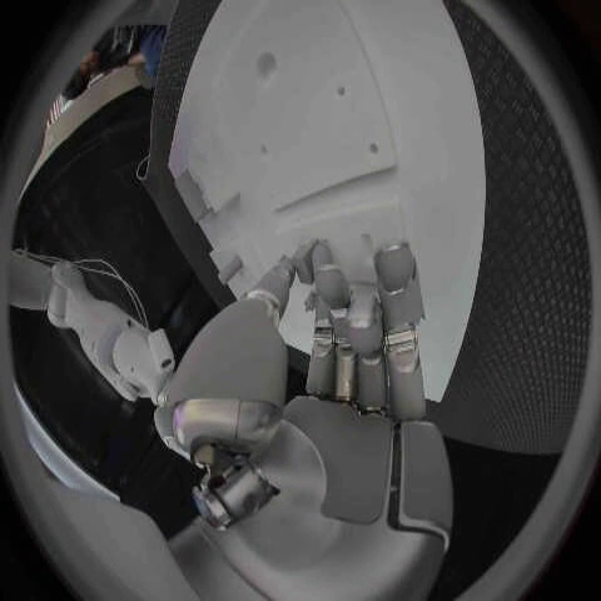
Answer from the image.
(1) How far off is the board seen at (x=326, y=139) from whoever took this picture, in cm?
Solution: 8.3 centimeters
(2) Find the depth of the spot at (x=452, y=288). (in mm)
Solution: 94 millimeters
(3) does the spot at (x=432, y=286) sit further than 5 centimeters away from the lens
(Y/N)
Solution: Y
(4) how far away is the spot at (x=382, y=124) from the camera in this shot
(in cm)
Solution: 6.2 centimeters
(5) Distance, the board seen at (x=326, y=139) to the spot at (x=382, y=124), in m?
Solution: 0.034 meters
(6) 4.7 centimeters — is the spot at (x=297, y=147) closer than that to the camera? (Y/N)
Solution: N
